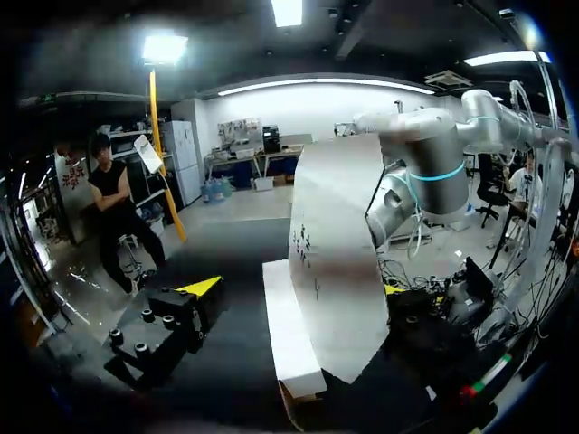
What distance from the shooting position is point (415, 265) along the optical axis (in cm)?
142.1

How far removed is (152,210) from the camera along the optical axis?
8.826ft

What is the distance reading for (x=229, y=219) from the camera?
9.639 feet

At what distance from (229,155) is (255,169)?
2.510 feet

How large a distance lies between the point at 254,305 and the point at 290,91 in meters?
5.085

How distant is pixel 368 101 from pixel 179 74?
481.7 cm

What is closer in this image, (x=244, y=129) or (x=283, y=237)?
(x=283, y=237)

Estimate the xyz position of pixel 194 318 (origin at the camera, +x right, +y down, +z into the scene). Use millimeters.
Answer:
(-44, 49, 70)

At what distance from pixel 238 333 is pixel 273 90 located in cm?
521.7

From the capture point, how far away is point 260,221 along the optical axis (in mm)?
800

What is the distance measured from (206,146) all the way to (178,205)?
187.1cm

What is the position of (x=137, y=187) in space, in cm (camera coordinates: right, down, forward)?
(-259.7, -42.0, 245.8)

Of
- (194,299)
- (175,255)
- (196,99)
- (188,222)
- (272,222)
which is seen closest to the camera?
(194,299)

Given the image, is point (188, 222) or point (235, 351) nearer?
point (235, 351)

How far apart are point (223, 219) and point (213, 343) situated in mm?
2849

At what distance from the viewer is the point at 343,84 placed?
4067 millimetres

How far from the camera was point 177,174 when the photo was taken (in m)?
3.508

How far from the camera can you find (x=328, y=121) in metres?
4.442

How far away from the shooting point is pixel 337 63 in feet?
11.592

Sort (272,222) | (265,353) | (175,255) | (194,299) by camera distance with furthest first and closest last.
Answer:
1. (272,222)
2. (175,255)
3. (265,353)
4. (194,299)

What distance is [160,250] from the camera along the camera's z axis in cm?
138.4

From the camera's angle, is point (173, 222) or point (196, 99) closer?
point (173, 222)

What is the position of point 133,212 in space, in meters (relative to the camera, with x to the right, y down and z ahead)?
(-1.412, 0.006, 1.284)
